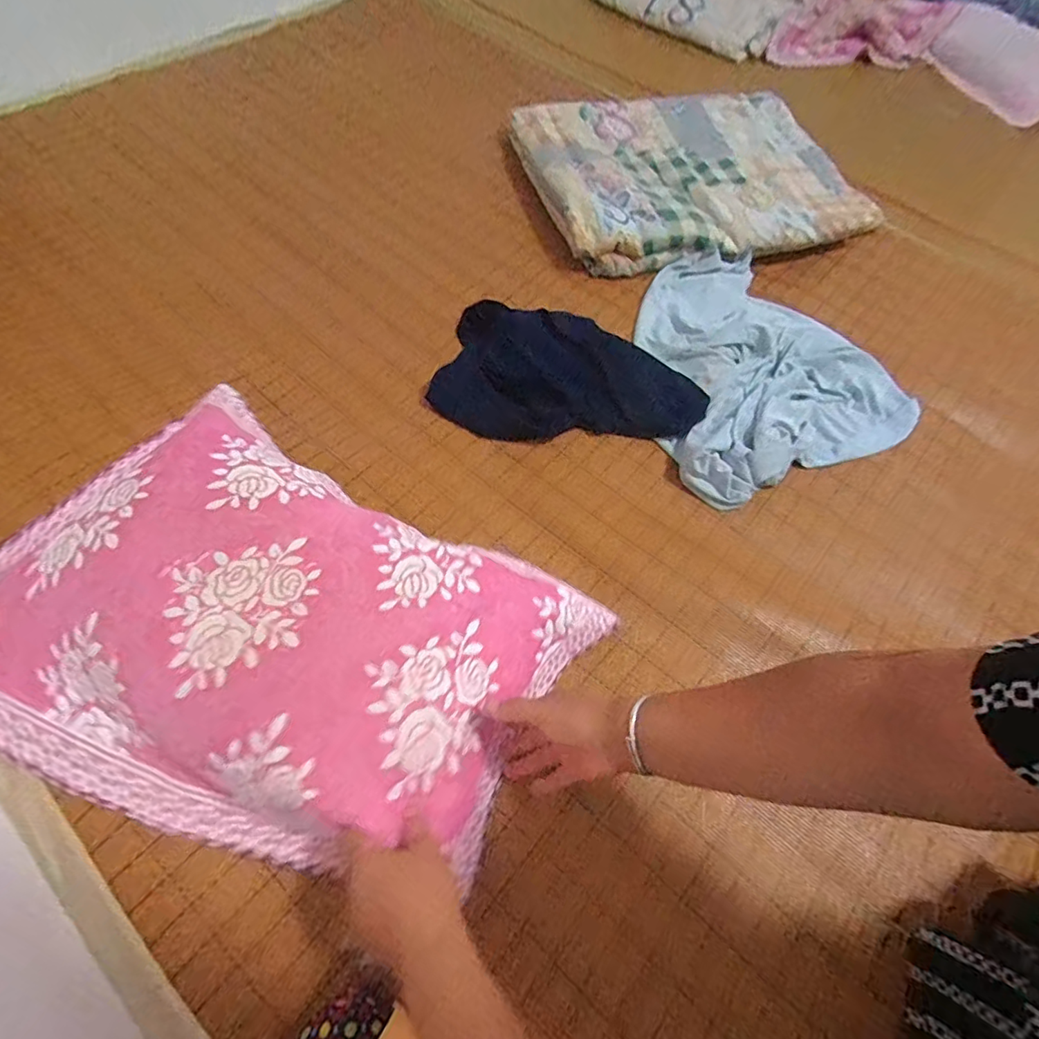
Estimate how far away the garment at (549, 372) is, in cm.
76.5
